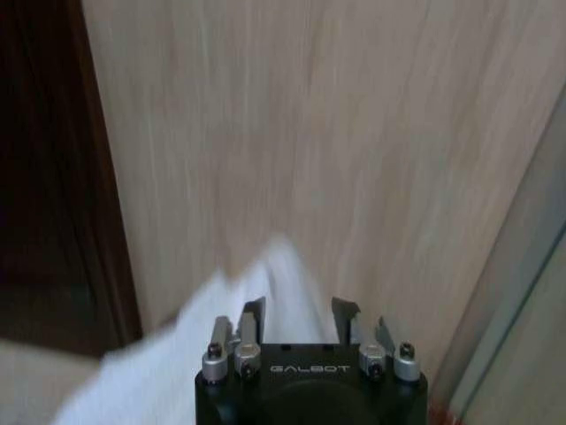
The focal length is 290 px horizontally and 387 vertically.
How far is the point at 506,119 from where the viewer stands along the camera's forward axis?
0.281 meters

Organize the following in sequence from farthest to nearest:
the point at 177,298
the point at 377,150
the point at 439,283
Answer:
the point at 177,298 → the point at 439,283 → the point at 377,150

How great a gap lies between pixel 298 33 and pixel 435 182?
0.624ft

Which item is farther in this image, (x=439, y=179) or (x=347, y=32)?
(x=439, y=179)

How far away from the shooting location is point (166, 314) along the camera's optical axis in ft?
1.501

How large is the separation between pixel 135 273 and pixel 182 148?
7.39 inches

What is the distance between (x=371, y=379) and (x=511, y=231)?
11.18 inches

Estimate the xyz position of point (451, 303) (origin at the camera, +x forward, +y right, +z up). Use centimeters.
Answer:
(36.8, 21.7, -8.3)

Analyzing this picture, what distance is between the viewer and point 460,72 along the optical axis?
0.271 metres

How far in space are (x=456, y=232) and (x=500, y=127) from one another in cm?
9.5

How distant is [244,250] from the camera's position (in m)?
0.387

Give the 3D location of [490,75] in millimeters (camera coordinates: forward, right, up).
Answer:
(269, 196, 101)

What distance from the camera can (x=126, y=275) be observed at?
1.428ft

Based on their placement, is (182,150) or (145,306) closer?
(182,150)

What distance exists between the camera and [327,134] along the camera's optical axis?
31.4 cm

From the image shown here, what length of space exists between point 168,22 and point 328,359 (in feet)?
0.951

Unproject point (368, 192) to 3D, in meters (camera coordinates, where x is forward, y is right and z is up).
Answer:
(0.332, 0.097, 0.022)

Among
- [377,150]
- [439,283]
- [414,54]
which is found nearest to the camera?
[414,54]

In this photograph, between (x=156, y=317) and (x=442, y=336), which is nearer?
(x=442, y=336)

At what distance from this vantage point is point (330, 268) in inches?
14.87

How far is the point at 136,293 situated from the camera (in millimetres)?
453

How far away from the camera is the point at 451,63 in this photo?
270mm

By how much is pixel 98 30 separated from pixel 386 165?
33.2 cm
